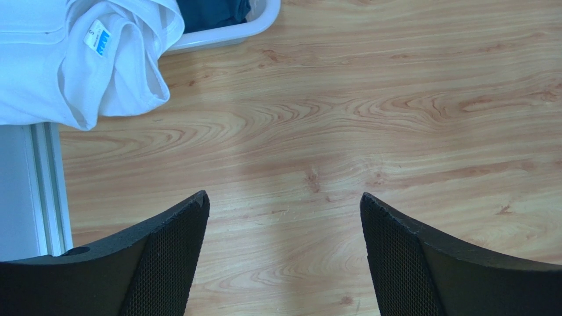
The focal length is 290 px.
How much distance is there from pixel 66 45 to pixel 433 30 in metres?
0.45

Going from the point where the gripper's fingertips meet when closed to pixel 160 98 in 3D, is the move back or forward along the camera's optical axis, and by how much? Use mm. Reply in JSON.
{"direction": "forward", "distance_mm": 133}

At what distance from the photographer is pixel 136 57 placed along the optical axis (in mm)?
251

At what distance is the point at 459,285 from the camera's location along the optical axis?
0.06m

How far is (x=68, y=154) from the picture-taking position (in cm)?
36.8

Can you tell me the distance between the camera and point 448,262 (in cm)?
6.7

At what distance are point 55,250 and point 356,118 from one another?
43.3 cm

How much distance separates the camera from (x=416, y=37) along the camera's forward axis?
0.41m

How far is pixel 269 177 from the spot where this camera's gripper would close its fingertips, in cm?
23.7

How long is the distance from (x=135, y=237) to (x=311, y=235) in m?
0.32

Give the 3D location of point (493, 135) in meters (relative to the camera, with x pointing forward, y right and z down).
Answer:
(0.410, 0.303, -0.037)

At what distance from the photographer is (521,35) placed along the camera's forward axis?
41.7cm

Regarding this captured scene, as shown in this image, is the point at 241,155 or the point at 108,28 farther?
the point at 241,155

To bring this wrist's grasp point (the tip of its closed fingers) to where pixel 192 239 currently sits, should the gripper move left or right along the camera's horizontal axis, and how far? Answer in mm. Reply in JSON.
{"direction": "left", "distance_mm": 39}

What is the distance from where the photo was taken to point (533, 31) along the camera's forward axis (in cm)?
41.9

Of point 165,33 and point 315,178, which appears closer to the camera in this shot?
point 165,33

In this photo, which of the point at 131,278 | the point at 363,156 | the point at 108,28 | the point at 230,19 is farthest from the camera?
the point at 363,156

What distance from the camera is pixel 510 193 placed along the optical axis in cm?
41.0

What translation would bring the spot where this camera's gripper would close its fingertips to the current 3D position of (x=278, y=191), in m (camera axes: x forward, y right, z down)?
(0.237, -0.008, 0.022)

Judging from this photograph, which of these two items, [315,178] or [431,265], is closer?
[431,265]

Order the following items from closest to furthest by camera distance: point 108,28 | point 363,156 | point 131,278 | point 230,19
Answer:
point 131,278
point 108,28
point 230,19
point 363,156

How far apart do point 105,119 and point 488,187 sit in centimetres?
54.0

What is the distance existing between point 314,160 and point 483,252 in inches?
12.59

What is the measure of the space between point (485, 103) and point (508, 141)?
0.07 meters

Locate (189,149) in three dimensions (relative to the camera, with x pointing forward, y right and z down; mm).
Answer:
(379, -127, -15)

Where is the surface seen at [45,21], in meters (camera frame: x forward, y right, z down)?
(0.282, -0.240, -0.139)

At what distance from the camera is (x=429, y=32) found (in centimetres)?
40.7
